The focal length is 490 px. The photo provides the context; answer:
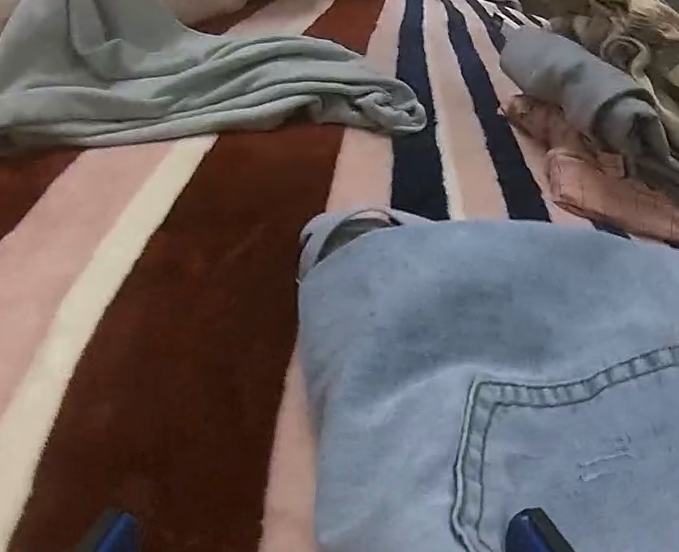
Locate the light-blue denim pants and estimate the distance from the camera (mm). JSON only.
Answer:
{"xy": [567, 415], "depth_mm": 117}

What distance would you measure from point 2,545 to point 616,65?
40.6 centimetres

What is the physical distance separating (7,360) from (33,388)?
19mm

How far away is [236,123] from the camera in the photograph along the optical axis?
0.954 ft

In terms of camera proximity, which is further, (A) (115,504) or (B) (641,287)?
(B) (641,287)

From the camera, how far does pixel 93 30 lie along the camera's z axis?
28.3 centimetres

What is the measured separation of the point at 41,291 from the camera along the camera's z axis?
0.175 meters

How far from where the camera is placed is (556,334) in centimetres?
13.1

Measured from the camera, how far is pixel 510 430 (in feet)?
0.376

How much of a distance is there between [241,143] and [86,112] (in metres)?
0.099

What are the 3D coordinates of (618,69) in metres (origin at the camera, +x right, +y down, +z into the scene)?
(0.186, -0.151, 0.275)

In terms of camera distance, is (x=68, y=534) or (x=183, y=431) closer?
(x=68, y=534)

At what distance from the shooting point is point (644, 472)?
106 millimetres

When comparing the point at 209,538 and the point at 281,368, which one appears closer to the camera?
the point at 209,538

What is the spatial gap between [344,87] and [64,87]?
18.0 cm

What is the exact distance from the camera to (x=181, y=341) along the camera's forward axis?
16.9cm

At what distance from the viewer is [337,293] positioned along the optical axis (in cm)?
14.9

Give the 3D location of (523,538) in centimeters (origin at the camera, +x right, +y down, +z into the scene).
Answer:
(4.1, 5.5, 8.9)
